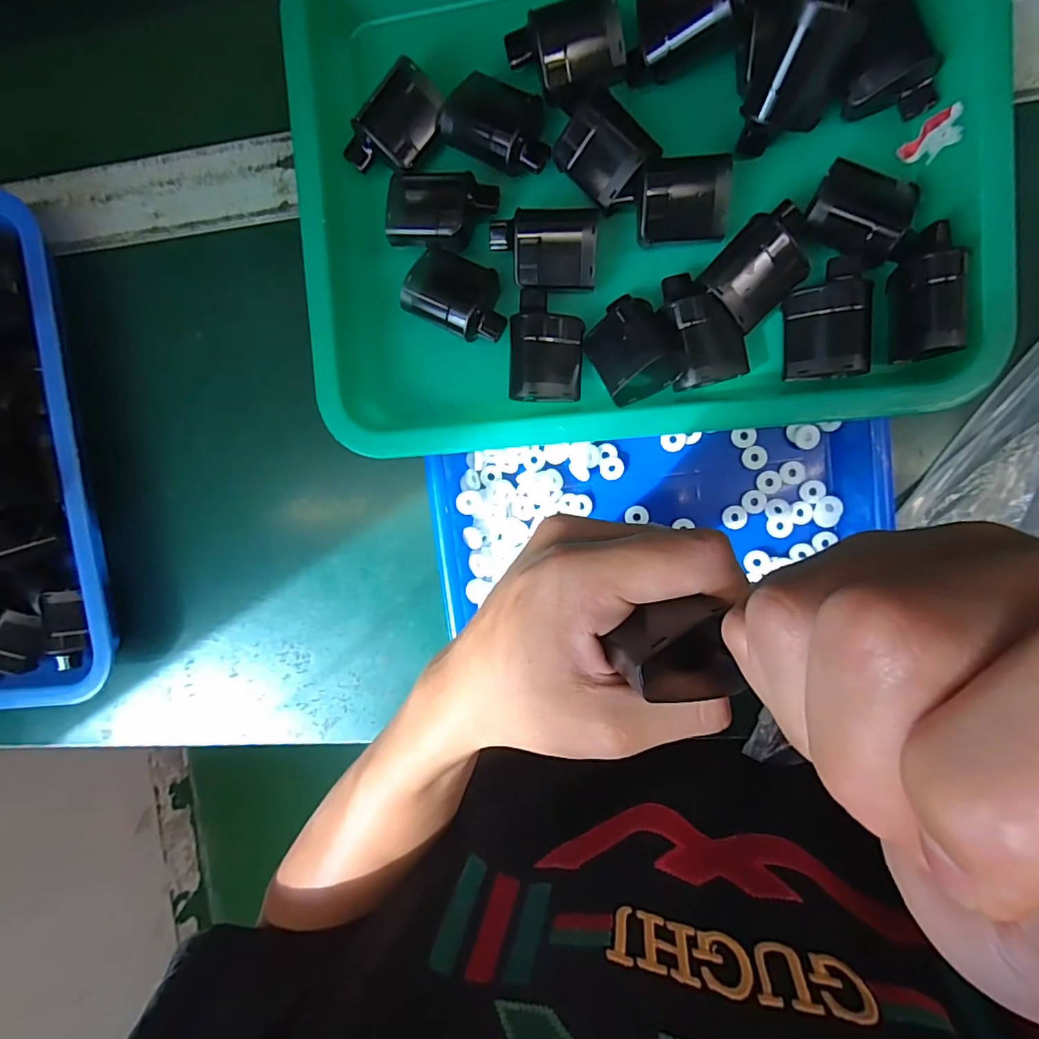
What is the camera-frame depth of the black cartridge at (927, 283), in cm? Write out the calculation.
Opposite edges: (931, 223), (930, 359)
Actual size across the line of sight: about 6.2 cm
Size in pixels = sqrt((931 - 930)^2 + (359 - 223)^2) = 136 px
Focal length: about 520 px
Distance = focal length * actual size / size in pixels = 520 * 6.2 / 136 = 23.7 cm
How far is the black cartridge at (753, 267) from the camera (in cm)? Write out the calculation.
Opposite edges: (802, 216), (720, 302)
Actual size across the line of sight: about 5.8 cm
Size in pixels = sqrt((802 - 720)^2 + (302 - 216)^2) = 119 px
Distance = focal length * actual size / size in pixels = 520 * 5.8 / 119 = 25.3 cm
